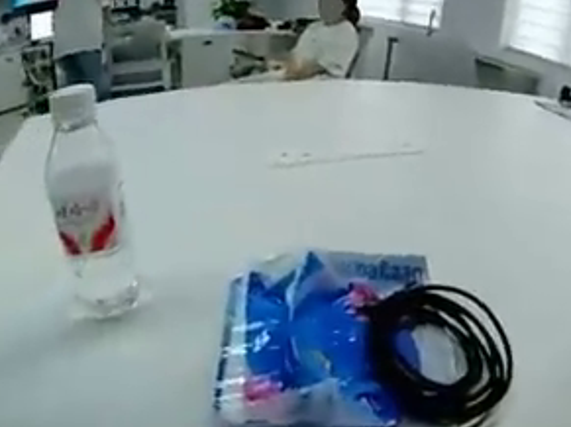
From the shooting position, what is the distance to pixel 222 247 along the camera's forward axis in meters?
0.403

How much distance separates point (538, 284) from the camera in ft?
1.185

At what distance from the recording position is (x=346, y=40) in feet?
7.455

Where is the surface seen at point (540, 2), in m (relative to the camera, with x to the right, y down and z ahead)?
(1.714, -1.601, 2.279)

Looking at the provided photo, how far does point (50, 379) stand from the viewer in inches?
9.92

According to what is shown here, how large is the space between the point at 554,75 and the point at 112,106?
8.861ft

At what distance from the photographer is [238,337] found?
0.263 m

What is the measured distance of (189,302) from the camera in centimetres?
33.0

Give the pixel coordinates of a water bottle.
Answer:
[89,226]

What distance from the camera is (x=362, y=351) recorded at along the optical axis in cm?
25.8

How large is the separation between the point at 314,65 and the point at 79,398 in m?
2.309

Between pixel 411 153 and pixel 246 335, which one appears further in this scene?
pixel 411 153

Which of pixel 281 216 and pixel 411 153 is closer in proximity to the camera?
pixel 281 216

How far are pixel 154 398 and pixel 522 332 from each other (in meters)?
0.298

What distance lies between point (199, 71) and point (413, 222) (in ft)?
9.881

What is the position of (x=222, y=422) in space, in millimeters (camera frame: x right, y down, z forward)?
(-42, 126, 231)

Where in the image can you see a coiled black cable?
(440, 351)

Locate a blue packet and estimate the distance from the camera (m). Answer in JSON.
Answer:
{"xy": [303, 337], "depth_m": 0.253}

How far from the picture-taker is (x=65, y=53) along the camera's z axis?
7.495 feet

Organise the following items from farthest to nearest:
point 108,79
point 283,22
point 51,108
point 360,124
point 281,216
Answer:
1. point 283,22
2. point 108,79
3. point 360,124
4. point 281,216
5. point 51,108

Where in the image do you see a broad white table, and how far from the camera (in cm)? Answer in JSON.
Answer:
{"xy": [522, 185], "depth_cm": 59.7}
